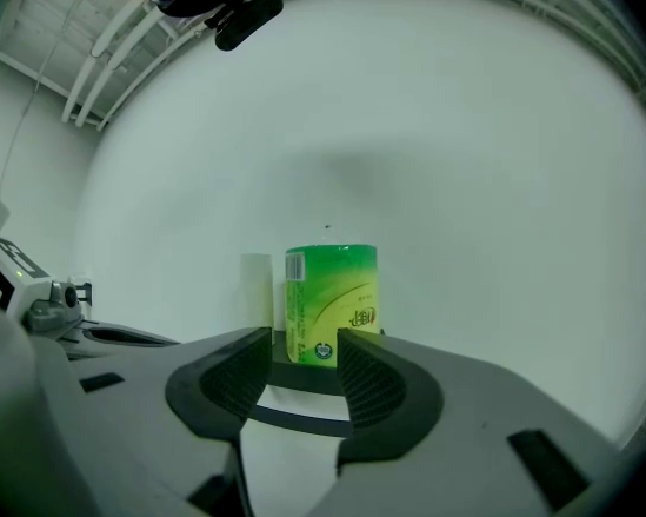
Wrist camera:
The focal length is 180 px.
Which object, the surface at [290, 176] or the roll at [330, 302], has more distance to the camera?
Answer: the surface at [290, 176]
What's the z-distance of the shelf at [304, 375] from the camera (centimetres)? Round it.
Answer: approximately 13 cm
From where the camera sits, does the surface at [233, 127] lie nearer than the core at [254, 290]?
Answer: no
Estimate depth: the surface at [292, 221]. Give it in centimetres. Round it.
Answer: approximately 23 cm
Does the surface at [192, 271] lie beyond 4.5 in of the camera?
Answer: yes
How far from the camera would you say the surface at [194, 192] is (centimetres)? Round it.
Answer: approximately 27 cm
